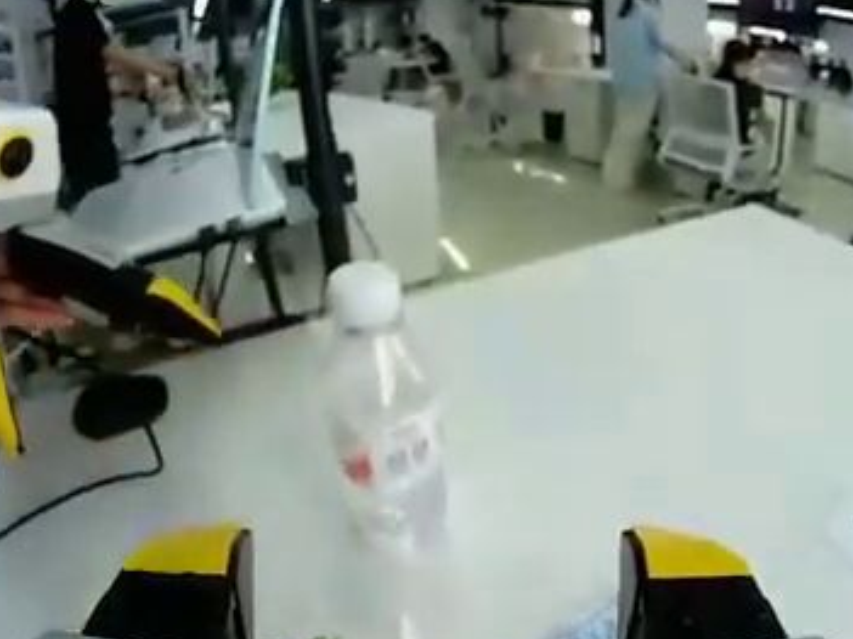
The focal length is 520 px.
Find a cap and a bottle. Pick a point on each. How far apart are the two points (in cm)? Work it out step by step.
Cap: pixel (365, 287), depth: about 21.8 cm
Bottle: pixel (382, 404), depth: about 23.2 cm
Difference across the image: about 5.3 cm
Depth difference = 23.2 - 21.8 = 1.4 cm
Total distance = sqrt(difference across the image^2 + depth difference^2) = sqrt(5.3^2 + 1.4^2) = 5.5 cm
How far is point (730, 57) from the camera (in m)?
2.298
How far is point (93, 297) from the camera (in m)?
0.232
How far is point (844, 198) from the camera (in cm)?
324.8
